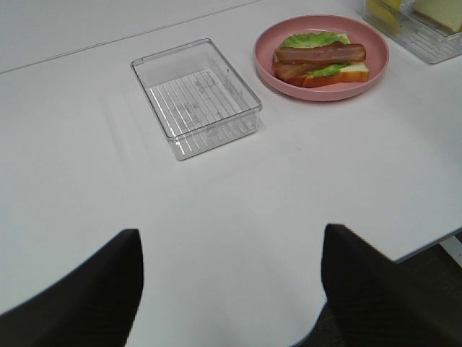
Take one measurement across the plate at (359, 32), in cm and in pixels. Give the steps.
Real size ~ 20.5 cm
Edge pixels: (254, 58), (388, 58)
Size in pixels = 388 - 254 = 134 px
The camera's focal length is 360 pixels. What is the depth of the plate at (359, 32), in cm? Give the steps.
Distance from the camera = focal length * real size / size in pixels = 360 * 20.5 / 134 = 55.1 cm
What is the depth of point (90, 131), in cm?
52.4
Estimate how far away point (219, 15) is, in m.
0.721
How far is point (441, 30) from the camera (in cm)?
63.0
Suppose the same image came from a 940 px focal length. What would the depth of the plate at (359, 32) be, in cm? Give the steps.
Distance from the camera = focal length * real size / size in pixels = 940 * 20.5 / 134 = 143.8 cm
